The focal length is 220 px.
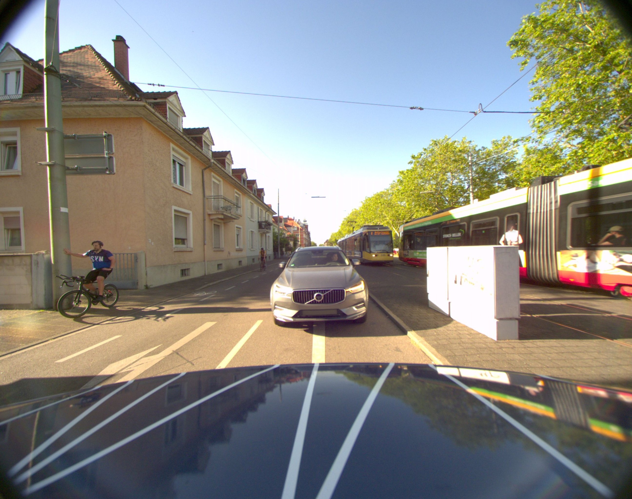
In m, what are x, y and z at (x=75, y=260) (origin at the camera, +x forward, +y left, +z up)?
(6.06, 6.59, -0.24)

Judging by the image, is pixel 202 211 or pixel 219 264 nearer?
pixel 202 211

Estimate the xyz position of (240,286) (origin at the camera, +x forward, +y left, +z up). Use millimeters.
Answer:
(10824, 3770, -1695)

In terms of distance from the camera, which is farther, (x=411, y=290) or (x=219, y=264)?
(x=219, y=264)

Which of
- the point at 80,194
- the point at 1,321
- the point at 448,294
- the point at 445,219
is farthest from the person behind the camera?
the point at 445,219

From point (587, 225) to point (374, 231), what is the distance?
13059mm

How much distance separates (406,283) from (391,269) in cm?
596

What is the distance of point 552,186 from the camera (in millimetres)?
6421

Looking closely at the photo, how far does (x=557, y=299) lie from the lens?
6.15 metres

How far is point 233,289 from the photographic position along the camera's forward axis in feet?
33.0

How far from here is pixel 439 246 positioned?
13867mm

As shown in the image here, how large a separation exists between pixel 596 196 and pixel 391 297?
17.9 feet

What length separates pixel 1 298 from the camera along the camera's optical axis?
5.81 meters

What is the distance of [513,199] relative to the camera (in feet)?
25.2

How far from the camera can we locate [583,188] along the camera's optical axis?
572 centimetres

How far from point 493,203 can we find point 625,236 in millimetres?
3321

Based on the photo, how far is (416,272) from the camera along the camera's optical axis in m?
13.3

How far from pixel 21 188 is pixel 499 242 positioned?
2176cm

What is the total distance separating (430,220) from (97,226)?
16424mm

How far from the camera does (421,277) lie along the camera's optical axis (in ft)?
36.0

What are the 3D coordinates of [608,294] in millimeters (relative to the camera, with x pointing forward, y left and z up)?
(5239, -6884, -997)

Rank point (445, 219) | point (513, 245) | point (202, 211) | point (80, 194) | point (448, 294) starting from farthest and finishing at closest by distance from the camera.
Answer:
point (202, 211) → point (445, 219) → point (80, 194) → point (513, 245) → point (448, 294)

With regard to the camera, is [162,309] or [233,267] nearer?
[162,309]
